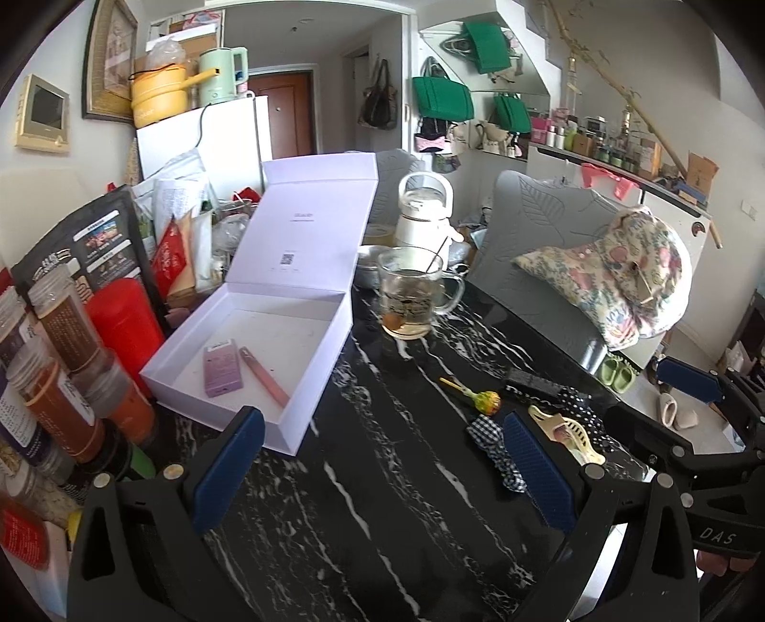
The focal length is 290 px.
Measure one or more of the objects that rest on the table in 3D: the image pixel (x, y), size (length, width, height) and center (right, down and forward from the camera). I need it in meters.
- yellow flower lollipop: [488, 403], [0.073, 0.020, 0.026], [0.097, 0.100, 0.311] m

